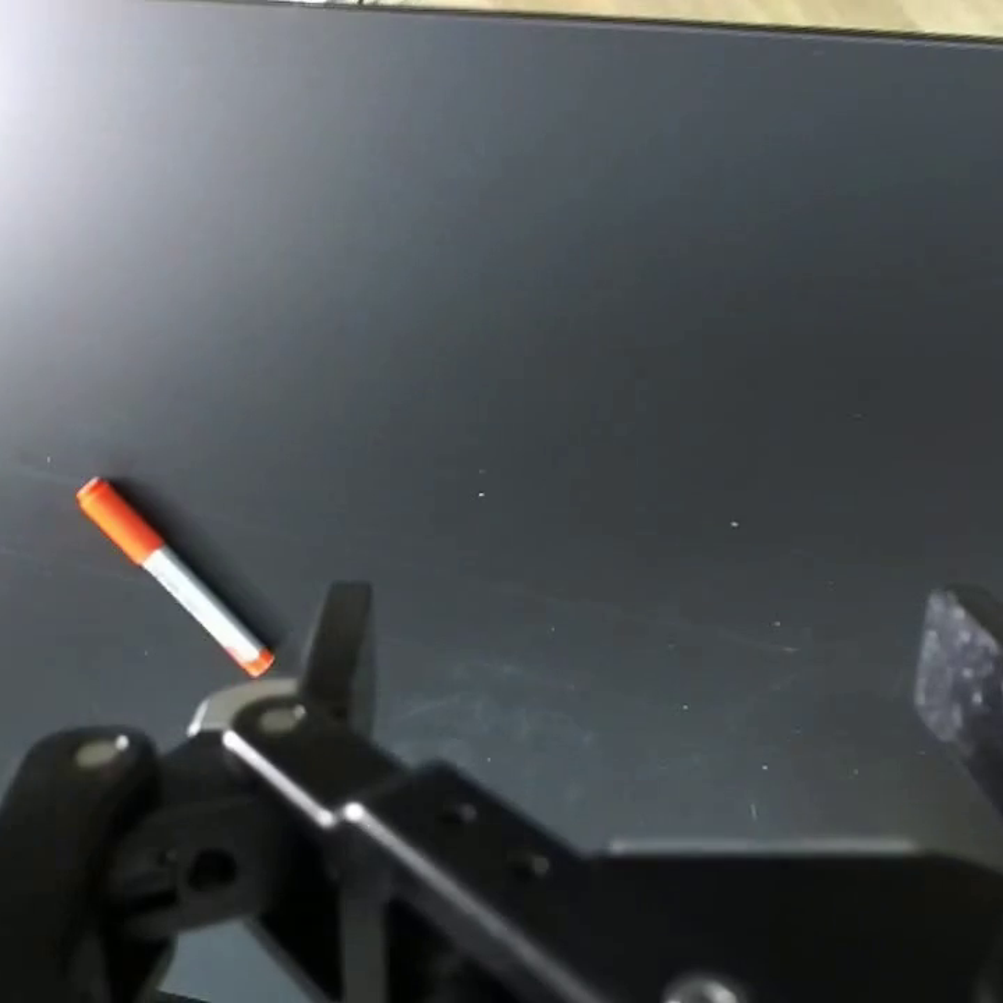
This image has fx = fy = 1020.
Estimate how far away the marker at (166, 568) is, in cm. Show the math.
Physical size ≈ 14.2 cm
Edges: (83, 485), (267, 669)
Size in the image = sqrt((267 - 83)^2 + (669 - 485)^2) = 260 px
Depth = focal length * physical size / size in the image = 1020 * 14.2 / 260 = 55.7 cm
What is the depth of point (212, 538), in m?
0.55
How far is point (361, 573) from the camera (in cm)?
54.1
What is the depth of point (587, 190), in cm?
41.7
